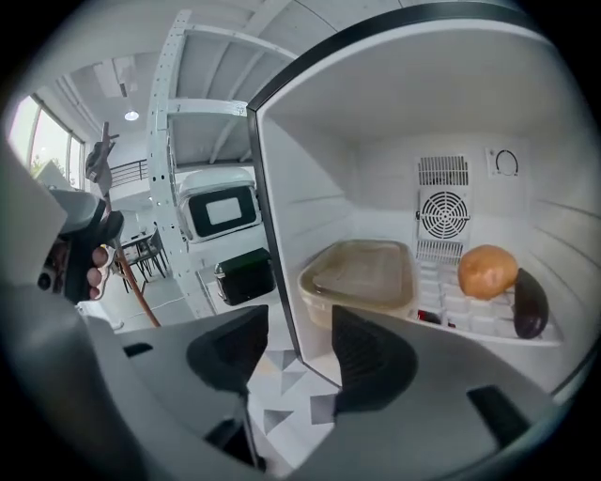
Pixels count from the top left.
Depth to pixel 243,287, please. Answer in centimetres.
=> It's roughly 64.2 centimetres from the lens.
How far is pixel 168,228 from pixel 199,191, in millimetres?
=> The distance is about 196 millimetres.
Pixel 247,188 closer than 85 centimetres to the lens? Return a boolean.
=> True
